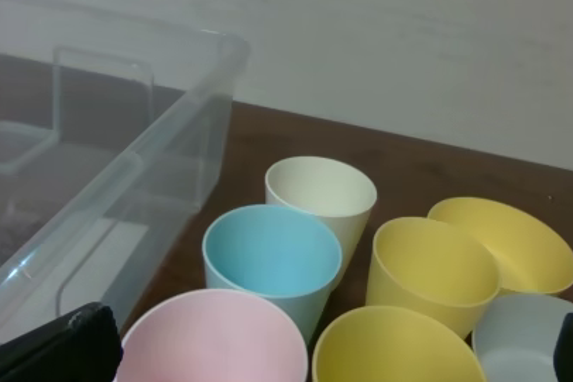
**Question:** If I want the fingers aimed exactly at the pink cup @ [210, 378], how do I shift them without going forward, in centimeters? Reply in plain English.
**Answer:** Go 6.3 centimetres to the left and 12.2 centimetres down.

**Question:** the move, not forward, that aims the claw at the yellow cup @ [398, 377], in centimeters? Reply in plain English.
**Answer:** Adjust 3.5 centimetres to the right and 12.3 centimetres down.

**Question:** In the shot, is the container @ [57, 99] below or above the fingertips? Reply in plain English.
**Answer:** In the shot, the container @ [57, 99] is above the fingertips.

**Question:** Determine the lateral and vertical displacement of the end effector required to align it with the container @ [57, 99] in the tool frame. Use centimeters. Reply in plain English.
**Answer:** To line the gripper up with the container @ [57, 99] in its own frame, it should move 26.4 centimetres to the left and 3.9 centimetres down.

